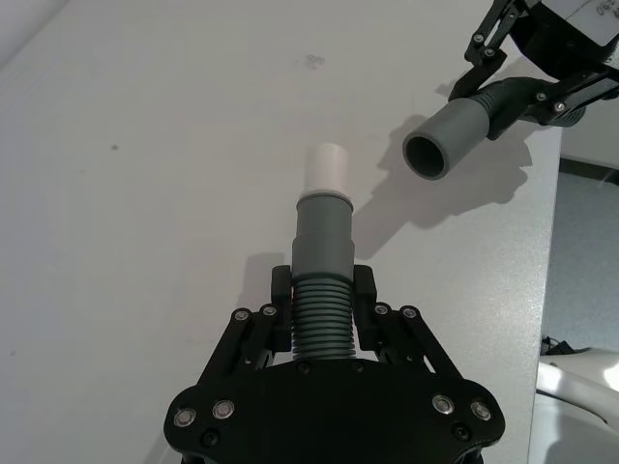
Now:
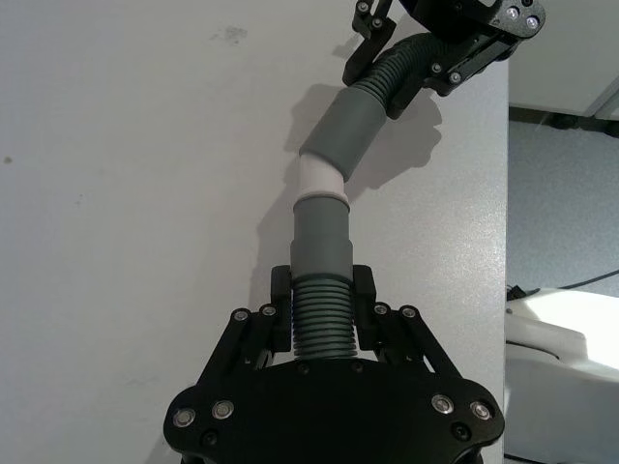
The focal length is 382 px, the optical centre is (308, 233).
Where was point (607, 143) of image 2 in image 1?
out of view
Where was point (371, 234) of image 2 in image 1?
[417, 239]
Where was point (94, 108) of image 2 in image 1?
[190, 109]
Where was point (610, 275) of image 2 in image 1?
out of view
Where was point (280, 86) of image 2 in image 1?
[347, 106]
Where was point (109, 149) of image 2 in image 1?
[198, 142]
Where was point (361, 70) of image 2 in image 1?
moved
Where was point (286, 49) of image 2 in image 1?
[357, 77]
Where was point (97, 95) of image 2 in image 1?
[194, 99]
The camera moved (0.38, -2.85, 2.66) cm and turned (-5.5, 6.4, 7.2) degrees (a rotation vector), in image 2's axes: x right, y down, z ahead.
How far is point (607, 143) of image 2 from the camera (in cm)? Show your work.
In image 1: out of view, so can't triangulate
Depth by eye ≈ 113.0 cm
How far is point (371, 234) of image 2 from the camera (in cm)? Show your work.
In image 1: (417, 239)
Lens distortion: small
With the camera's turn undone = (417, 239) rotated by (5.5, -6.4, -7.2) degrees = (370, 192)
Parallax in y = 192 - 234 = -42 px
Pixels from centre = 192 - 233 = -41 px
Depth = (focal length · move down - pixels from centre · move ahead) / parallax = (382 · (-2.85) - (-41) · 2.66) / (-42) = (-1088.7 - (-109.06)) / (-42) = -979.64 / (-42) = 23.3 cm
